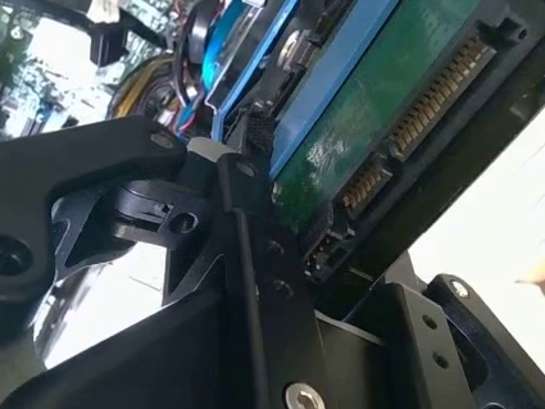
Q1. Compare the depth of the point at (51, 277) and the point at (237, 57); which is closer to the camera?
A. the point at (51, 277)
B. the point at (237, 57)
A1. A. the point at (51, 277)

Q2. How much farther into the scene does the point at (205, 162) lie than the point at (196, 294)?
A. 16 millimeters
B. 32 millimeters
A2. B. 32 millimeters

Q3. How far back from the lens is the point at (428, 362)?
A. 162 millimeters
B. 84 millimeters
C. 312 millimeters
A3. B. 84 millimeters

